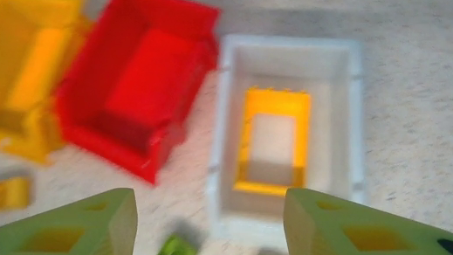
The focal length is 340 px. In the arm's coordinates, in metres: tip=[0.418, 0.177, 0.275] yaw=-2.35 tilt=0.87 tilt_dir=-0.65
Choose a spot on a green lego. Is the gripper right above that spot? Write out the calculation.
Green lego: at (177, 253)
Going straight down, the gripper lands at: (250, 217)
Gap right in the picture ≈ -0.069 m
Gap up in the picture ≈ -0.031 m
Picture right, in the arm's axes = (cos(yaw), sin(yaw)) = (cos(-2.35), sin(-2.35)) = (-0.703, -0.711)
Picture up, in the arm's axes = (-sin(yaw), cos(yaw)) = (0.711, -0.703)
Move = gap right × picture right + gap up × picture up = -0.069 × (-0.703, -0.711) + (-0.031) × (0.711, -0.703) = (0.026, 0.071) m
Goal = tip + move = (0.418, 0.177) + (0.026, 0.071) = (0.444, 0.248) m
Distance to move = √(0.026² + 0.071²) = 0.076 m
Lined up (within 0.02 m)? 0.076 ≥ 0.02, so no
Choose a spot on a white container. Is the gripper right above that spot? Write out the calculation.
White container: at (322, 67)
Going straight down, the gripper lands at: (250, 217)
Gap right in the picture ≈ 0.079 m
Gap up in the picture ≈ 0.136 m
Picture right, in the arm's axes = (cos(yaw), sin(yaw)) = (cos(-2.35), sin(-2.35)) = (-0.703, -0.711)
Picture up, in the arm's axes = (-sin(yaw), cos(yaw)) = (0.711, -0.703)
Move = gap right × picture right + gap up × picture up = 0.079 × (-0.703, -0.711) + 0.136 × (0.711, -0.703) = (0.041, -0.152) m
Goal = tip + move = (0.418, 0.177) + (0.041, -0.152) = (0.459, 0.025) m
Distance to move = √(0.041² + (-0.152)²) = 0.157 m
Lined up (within 0.02 m)? 0.157 ≥ 0.02, so no
